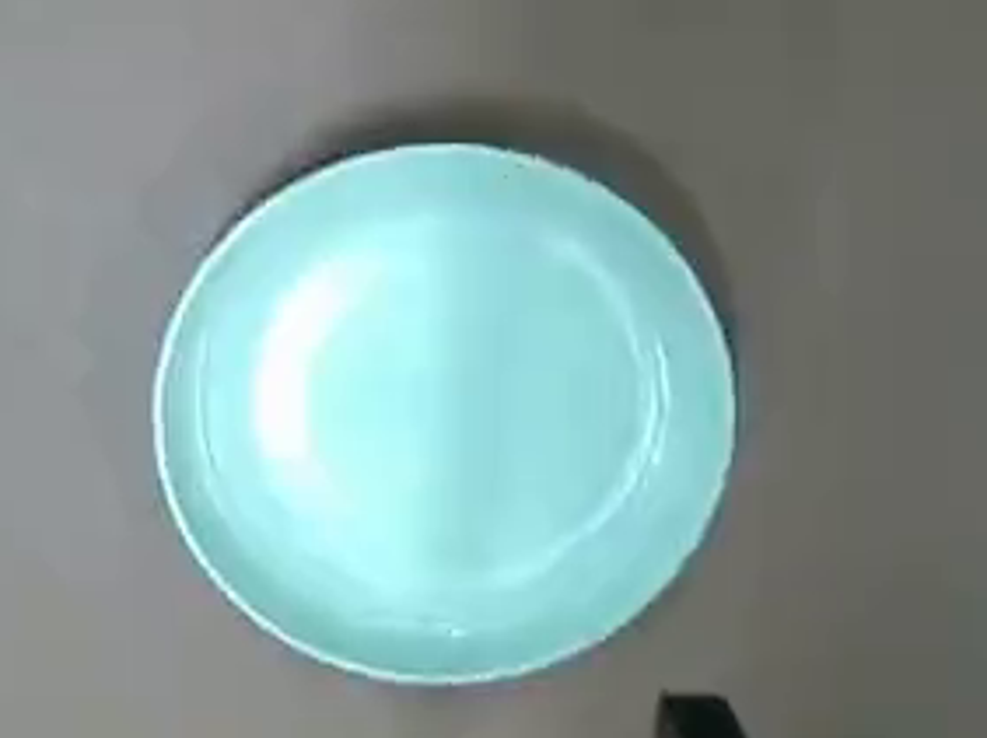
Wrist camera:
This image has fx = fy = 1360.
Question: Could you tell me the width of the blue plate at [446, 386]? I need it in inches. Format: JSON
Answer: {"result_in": 7.9}

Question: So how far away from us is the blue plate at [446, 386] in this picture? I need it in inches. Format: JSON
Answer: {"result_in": 19.2}

